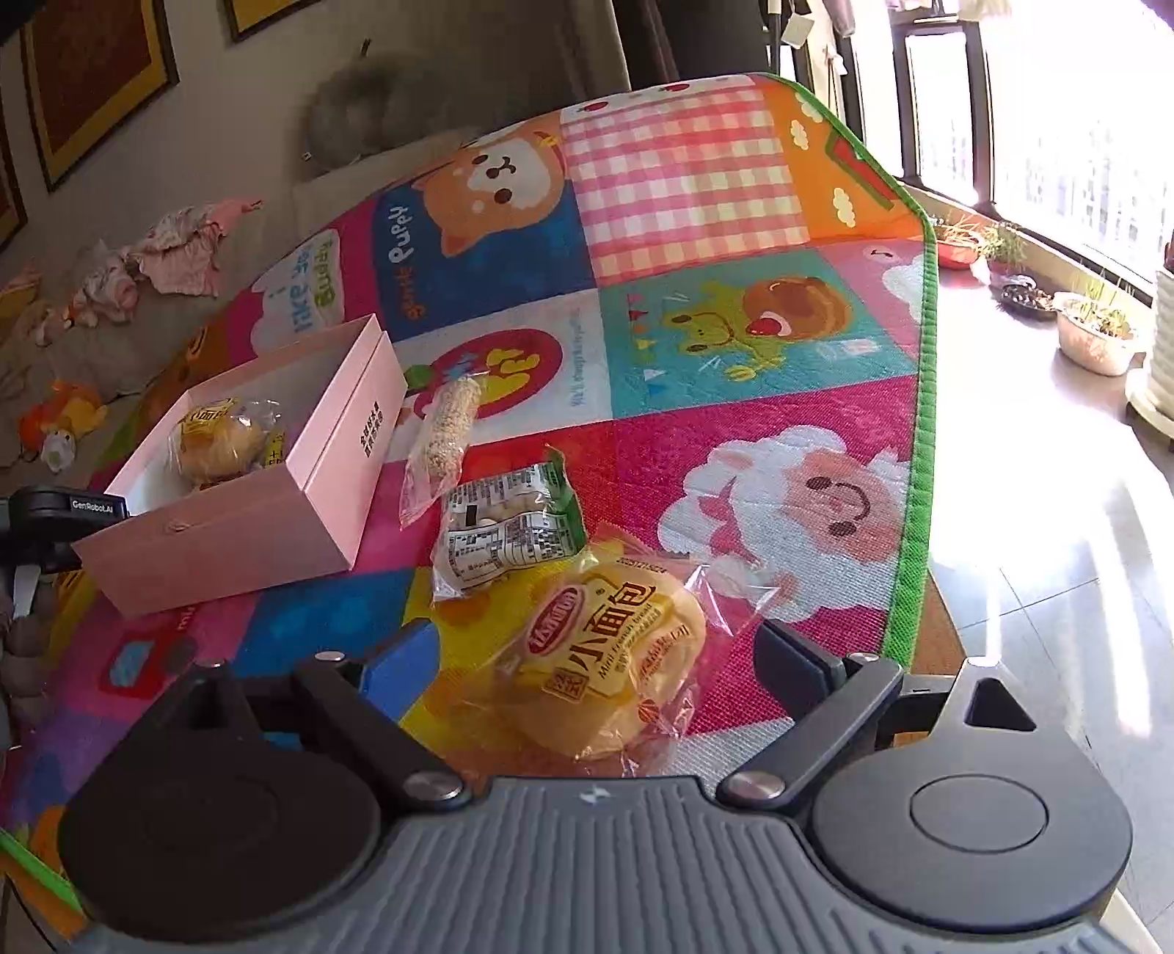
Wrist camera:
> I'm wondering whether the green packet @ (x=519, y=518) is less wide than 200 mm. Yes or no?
Yes
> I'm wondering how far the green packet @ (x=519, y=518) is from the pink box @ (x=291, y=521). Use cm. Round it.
Close to 12 cm.
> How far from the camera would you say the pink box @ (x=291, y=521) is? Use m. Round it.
The camera is 0.24 m from the pink box @ (x=291, y=521).
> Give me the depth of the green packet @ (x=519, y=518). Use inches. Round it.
Its depth is about 9 in.
